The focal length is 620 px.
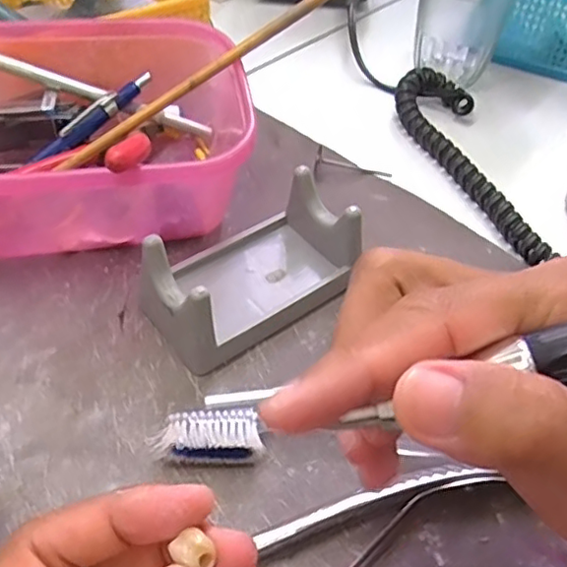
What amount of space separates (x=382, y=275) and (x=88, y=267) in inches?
7.07

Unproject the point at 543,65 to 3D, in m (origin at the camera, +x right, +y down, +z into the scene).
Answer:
(0.193, -0.161, 0.448)

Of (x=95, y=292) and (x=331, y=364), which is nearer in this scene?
(x=331, y=364)

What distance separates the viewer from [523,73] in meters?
0.45

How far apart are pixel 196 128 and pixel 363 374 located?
249 millimetres

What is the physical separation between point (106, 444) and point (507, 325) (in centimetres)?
16.2

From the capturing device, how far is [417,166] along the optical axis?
0.38 metres

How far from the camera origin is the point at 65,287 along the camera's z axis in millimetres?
289

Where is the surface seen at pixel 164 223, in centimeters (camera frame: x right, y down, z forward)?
(-5.8, -2.9, 30.0)

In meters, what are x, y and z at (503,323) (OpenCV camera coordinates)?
(0.051, 0.009, 0.143)

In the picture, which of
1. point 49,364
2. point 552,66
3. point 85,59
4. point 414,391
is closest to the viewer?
point 414,391

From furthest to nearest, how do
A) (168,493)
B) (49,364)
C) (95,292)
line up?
(95,292) → (49,364) → (168,493)

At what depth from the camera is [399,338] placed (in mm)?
136

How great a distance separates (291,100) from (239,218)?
18.6 centimetres

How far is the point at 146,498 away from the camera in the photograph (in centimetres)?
15.5

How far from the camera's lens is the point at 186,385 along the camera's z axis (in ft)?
0.85

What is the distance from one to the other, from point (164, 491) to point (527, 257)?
0.23m

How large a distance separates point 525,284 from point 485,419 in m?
0.04

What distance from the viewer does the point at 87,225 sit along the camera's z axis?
296 mm

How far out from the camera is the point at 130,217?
0.30m

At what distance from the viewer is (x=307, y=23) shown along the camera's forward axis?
513 mm

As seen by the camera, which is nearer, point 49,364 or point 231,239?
point 49,364

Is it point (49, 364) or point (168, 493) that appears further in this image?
point (49, 364)
